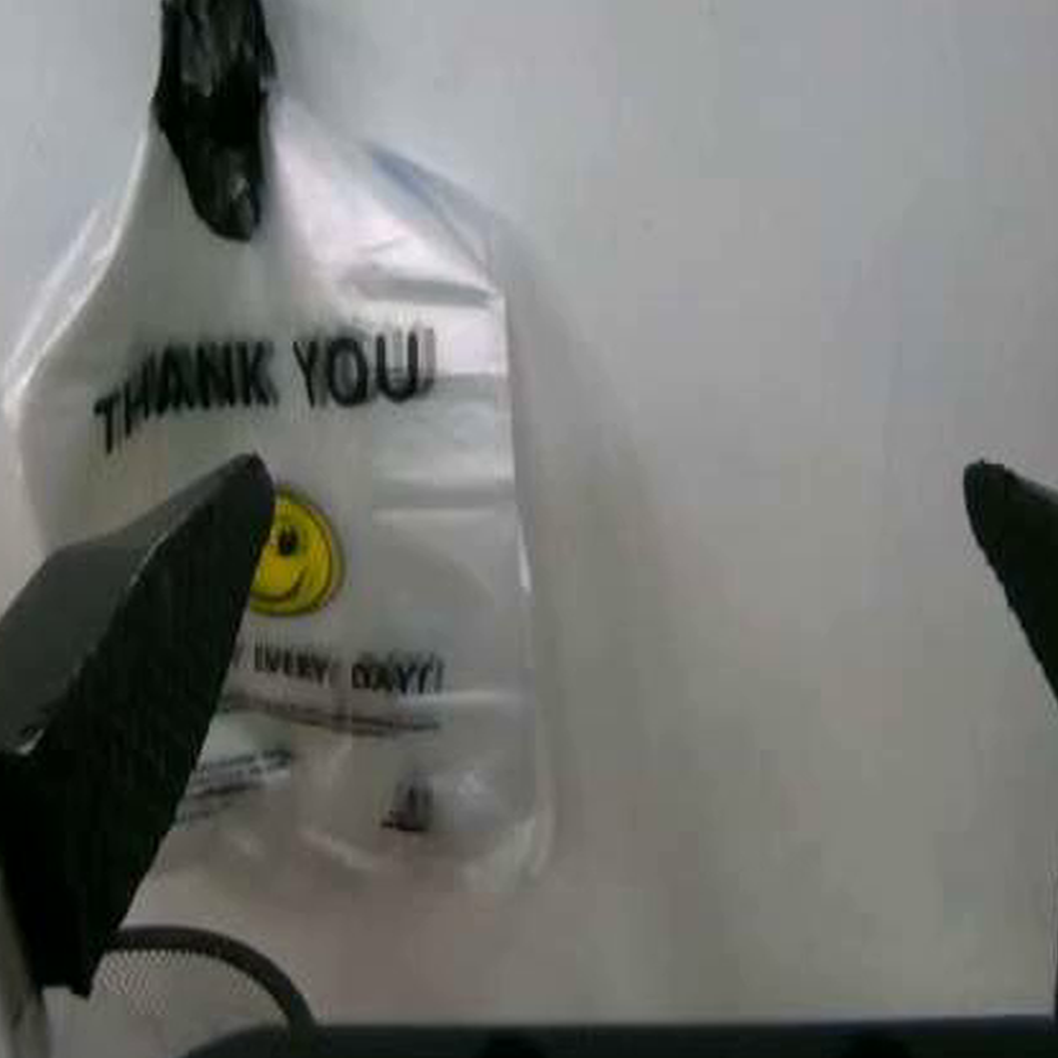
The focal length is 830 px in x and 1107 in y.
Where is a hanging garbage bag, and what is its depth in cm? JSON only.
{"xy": [322, 544], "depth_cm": 49.6}
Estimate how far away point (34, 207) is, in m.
0.51
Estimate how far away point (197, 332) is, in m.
0.51
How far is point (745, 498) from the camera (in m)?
0.52
